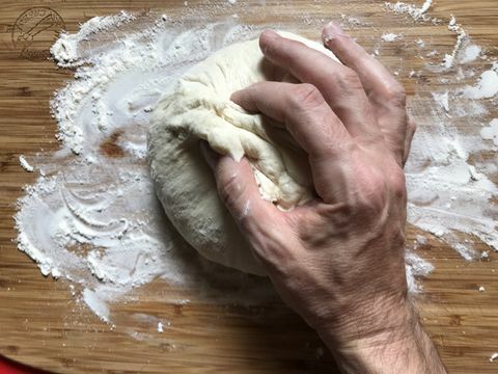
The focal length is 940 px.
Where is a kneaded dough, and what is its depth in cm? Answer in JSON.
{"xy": [228, 138], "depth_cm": 65.8}
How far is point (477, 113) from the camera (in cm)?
76.4
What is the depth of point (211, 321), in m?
0.735
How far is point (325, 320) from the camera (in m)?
0.660
